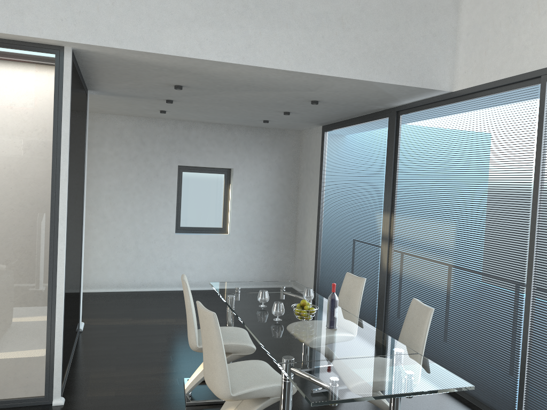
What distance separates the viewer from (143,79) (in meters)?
4.54

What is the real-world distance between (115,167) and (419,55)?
481cm

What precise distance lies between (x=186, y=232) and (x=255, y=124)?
210 cm

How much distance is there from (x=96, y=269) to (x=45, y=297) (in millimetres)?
3782

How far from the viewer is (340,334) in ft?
10.8

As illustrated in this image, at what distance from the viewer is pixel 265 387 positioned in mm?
2987

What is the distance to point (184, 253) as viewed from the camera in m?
7.60

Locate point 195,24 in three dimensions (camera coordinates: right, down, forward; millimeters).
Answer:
(-597, -1389, 3639)

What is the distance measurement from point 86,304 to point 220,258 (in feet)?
7.16

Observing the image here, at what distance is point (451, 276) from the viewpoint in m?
4.33

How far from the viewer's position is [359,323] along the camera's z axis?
3.60 meters

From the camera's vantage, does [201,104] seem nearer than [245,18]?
No

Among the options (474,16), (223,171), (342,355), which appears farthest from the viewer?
(223,171)

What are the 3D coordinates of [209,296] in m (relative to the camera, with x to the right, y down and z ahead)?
(-0.99, 1.41, 7.31)

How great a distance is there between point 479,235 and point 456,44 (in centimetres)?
177

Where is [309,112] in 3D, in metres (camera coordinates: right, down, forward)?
(0.45, -1.18, 6.04)

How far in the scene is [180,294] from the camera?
24.0 feet

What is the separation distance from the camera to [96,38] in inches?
135

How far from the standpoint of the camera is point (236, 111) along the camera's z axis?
621 centimetres

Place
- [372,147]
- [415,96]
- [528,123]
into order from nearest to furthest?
[528,123]
[415,96]
[372,147]

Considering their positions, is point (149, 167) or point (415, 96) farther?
point (149, 167)

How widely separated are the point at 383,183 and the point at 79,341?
3.77 metres

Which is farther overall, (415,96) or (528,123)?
(415,96)
